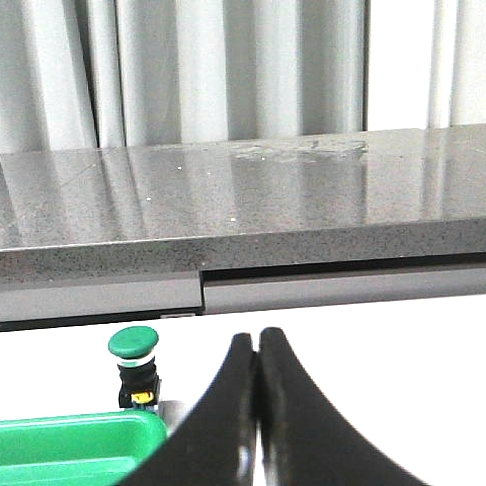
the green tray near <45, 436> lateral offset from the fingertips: left by 0.158 meters
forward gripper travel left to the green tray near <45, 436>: 0.196 meters
